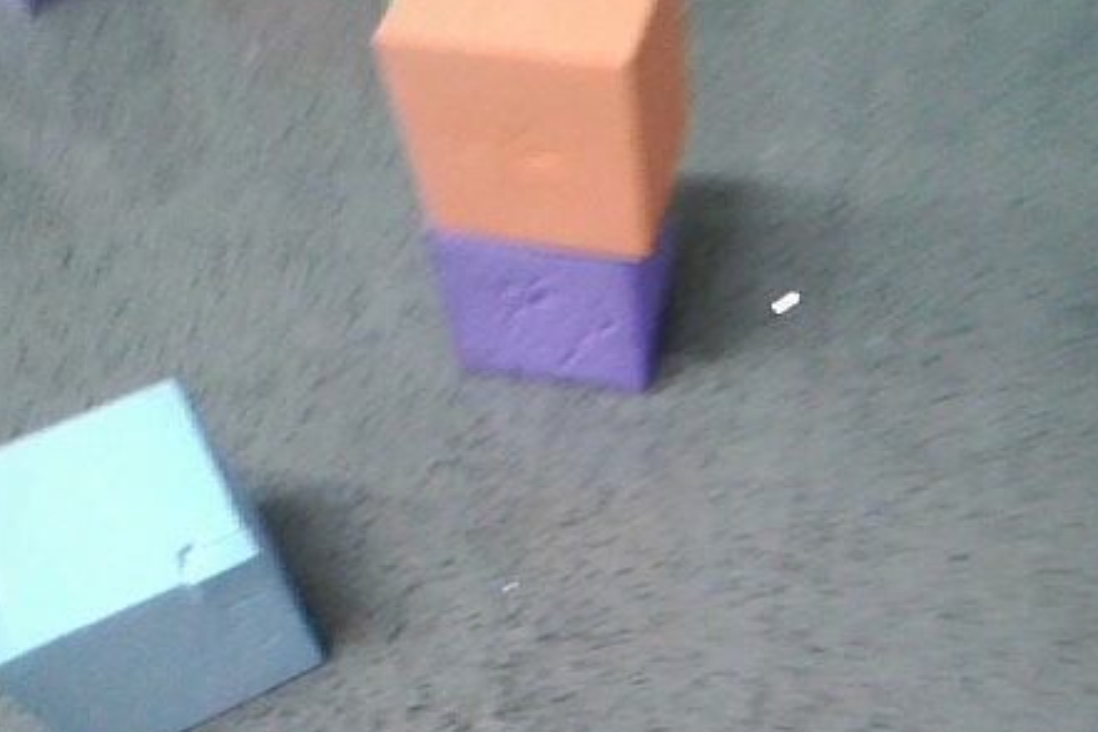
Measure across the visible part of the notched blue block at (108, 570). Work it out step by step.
Actual span ≈ 8.1 cm
Edge pixels: (42, 432), (184, 728)
Span in pixels = sqrt((184 - 42)^2 + (728 - 432)^2) = 328 px
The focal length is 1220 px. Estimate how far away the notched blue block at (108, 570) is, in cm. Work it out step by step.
Depth = focal length * actual span / span in pixels = 1220 * 8.1 / 328 = 30.1 cm
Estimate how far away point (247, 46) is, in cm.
48.1
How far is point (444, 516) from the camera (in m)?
0.354
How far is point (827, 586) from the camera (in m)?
0.337
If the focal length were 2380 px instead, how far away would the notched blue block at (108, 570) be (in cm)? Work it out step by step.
Depth = focal length * actual span / span in pixels = 2380 * 8.1 / 328 = 58.8 cm
